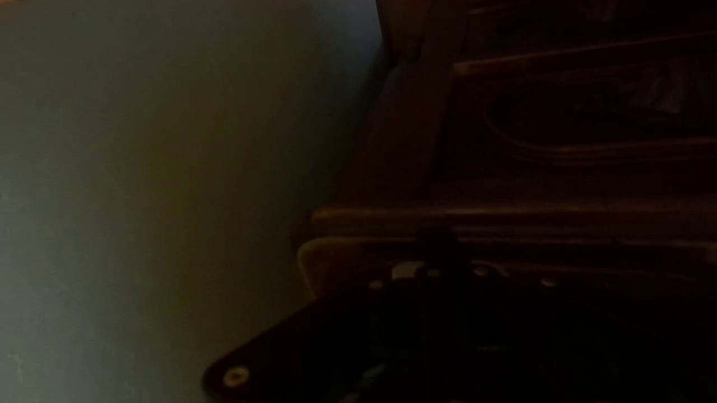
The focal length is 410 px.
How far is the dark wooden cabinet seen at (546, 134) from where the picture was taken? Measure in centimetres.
27.9
